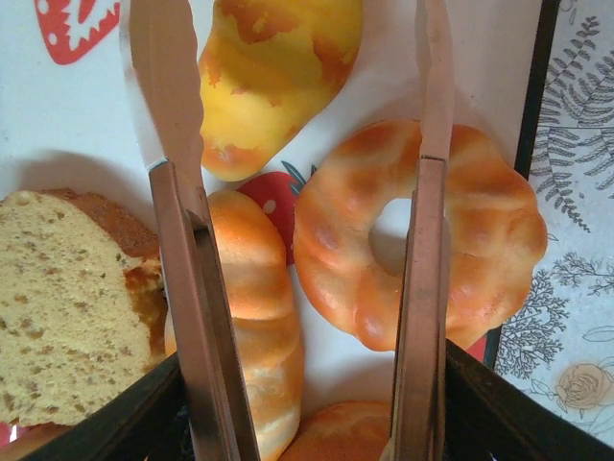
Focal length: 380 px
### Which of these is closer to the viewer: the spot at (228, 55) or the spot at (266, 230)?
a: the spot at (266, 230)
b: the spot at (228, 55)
b: the spot at (228, 55)

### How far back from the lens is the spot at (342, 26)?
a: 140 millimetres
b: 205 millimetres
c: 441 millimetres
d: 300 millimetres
a: 140 millimetres

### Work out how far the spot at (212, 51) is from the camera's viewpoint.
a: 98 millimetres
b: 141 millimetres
b: 141 millimetres

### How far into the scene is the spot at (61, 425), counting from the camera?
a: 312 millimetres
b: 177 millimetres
b: 177 millimetres

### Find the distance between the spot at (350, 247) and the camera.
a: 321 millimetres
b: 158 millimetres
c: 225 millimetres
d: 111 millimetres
b: 158 millimetres

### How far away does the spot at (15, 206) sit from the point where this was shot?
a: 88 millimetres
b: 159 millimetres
b: 159 millimetres

